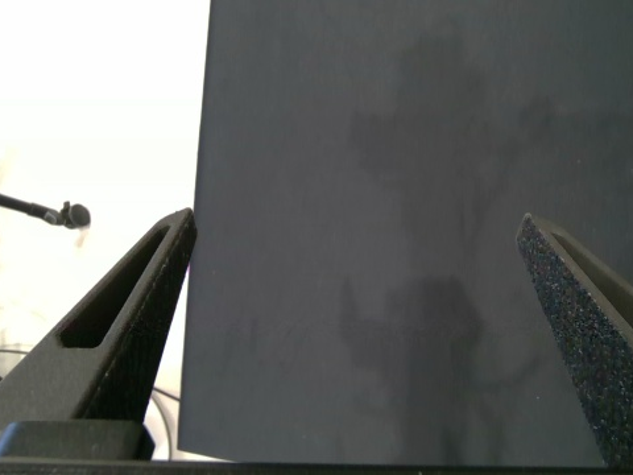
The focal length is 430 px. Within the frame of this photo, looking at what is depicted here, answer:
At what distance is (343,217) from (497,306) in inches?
6.63

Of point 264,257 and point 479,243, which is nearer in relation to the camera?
point 479,243

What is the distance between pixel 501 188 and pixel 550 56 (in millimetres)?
130

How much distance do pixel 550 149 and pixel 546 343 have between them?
6.92 inches

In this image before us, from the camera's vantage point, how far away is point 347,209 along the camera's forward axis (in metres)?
0.432

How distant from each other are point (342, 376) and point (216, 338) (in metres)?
0.140

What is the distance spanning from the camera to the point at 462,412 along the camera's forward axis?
0.393 metres

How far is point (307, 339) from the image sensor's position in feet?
1.424

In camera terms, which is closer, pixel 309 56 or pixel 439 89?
pixel 439 89

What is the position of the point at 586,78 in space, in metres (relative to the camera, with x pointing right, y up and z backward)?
(0.245, 0.144, -0.382)

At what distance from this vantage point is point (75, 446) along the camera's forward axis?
62mm

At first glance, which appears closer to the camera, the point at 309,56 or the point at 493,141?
the point at 493,141

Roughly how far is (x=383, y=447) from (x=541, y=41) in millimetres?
412

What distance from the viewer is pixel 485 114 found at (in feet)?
1.321

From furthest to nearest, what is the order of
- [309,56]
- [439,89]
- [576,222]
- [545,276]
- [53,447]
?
[309,56], [439,89], [576,222], [545,276], [53,447]

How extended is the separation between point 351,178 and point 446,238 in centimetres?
11.0

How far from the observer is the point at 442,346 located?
402 mm

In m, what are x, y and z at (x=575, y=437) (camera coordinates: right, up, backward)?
(0.226, -0.175, -0.368)

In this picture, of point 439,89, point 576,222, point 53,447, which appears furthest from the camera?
point 439,89

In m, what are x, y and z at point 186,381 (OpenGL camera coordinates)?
(-0.141, -0.157, -0.464)

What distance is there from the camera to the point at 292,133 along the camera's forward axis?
45.1 cm

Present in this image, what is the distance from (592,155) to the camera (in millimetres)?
377

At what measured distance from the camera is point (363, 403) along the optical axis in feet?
1.367
